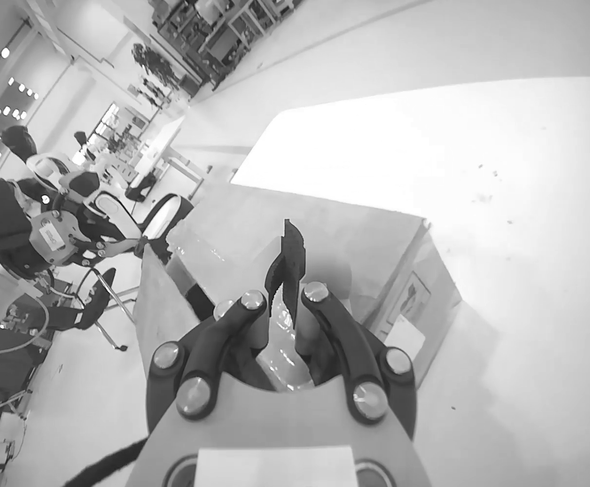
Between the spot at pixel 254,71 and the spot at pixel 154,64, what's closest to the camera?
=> the spot at pixel 254,71
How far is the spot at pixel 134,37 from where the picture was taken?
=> approx. 5.05 m
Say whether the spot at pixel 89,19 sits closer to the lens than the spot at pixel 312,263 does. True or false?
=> false
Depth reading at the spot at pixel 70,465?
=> approx. 1.78 m
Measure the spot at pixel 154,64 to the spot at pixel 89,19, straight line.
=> approx. 1.75 m
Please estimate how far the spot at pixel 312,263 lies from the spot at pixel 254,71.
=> approx. 4.13 m
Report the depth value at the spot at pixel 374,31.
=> approx. 1.73 m
